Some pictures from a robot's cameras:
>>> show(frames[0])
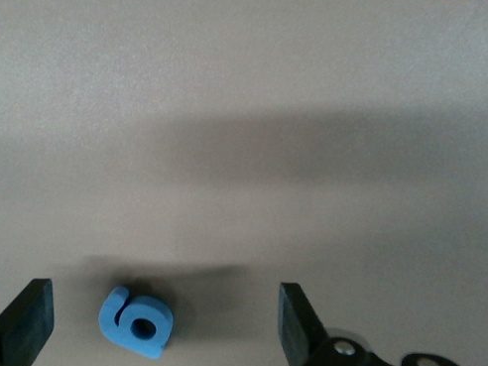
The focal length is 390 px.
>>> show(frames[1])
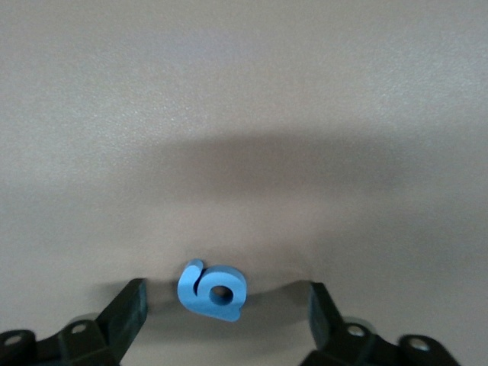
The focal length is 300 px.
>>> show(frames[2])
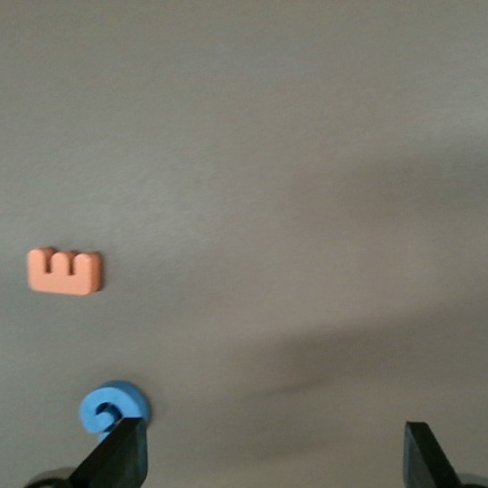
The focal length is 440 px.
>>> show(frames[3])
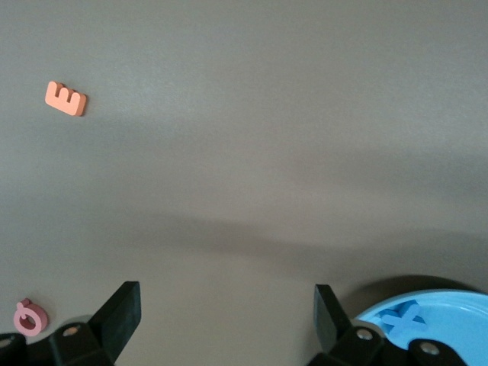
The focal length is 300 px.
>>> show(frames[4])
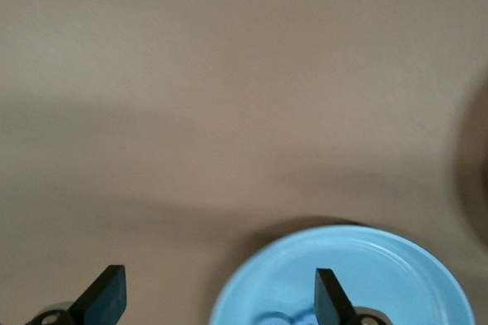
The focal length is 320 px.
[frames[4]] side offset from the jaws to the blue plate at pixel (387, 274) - right 12.5 centimeters
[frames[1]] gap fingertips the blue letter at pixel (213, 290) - 2.1 centimeters
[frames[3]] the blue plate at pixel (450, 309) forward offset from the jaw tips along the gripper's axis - 7.0 centimeters
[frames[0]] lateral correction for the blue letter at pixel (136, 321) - left
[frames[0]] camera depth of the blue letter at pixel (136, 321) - 17.6 centimeters
